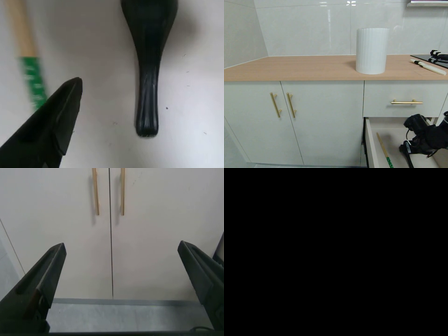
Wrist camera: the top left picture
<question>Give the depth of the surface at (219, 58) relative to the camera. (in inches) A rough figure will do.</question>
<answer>Roughly 7 inches.</answer>
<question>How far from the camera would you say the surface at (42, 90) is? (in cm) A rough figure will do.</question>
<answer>It's about 21 centimetres away.</answer>
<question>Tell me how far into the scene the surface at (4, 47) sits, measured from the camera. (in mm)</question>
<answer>Close to 208 millimetres.</answer>
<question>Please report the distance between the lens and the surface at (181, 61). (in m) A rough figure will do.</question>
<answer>About 0.18 metres from the camera.</answer>
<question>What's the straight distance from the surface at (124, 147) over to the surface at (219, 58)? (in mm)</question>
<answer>It comes to 134 millimetres.</answer>
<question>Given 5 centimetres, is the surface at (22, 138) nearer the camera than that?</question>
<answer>no</answer>
